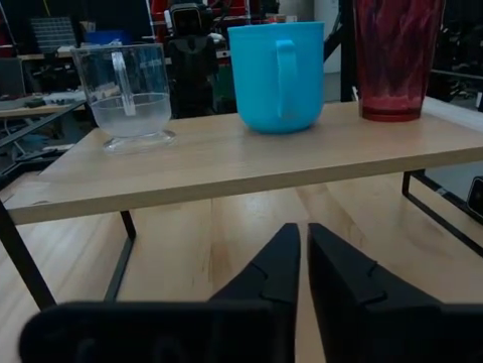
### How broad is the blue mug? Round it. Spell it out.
Eight centimetres.

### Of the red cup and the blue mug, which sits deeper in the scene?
The red cup.

